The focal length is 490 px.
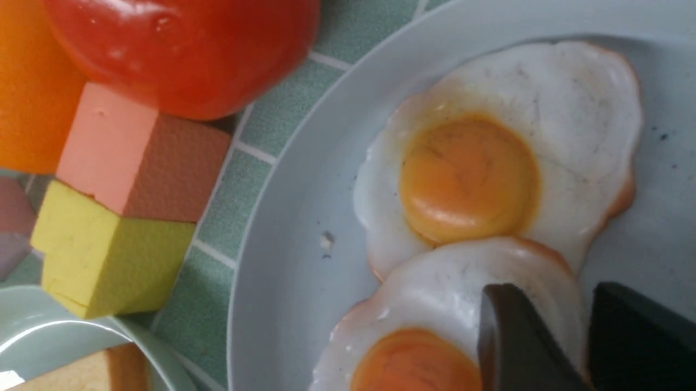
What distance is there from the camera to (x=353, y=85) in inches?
5.95

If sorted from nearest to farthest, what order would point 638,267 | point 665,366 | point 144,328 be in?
1. point 665,366
2. point 638,267
3. point 144,328

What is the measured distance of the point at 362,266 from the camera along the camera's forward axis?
0.506 ft

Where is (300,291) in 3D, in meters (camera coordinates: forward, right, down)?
(0.160, -0.019, 0.028)

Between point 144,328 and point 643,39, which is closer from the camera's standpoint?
point 643,39

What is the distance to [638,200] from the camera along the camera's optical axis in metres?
0.129

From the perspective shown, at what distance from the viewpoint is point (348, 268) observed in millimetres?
156

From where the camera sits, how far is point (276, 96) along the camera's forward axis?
0.587 feet

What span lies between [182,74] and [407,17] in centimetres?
7.4

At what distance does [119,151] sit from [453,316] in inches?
4.50

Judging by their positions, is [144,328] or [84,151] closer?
[84,151]

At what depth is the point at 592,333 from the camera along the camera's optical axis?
0.113m

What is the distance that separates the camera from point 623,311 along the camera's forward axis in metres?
0.095

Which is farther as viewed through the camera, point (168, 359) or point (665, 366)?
point (168, 359)

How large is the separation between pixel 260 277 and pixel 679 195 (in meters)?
0.121

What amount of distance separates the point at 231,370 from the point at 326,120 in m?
0.082

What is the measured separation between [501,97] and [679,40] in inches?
1.75

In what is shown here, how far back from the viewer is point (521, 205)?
13.3cm

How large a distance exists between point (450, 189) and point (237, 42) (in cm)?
7.0

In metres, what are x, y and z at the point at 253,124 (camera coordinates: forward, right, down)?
(0.183, -0.039, -0.030)

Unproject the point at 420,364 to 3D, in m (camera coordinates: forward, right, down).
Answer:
(0.126, 0.016, 0.041)

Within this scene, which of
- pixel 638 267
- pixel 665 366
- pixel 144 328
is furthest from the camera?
pixel 144 328

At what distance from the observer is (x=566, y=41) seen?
0.135 meters
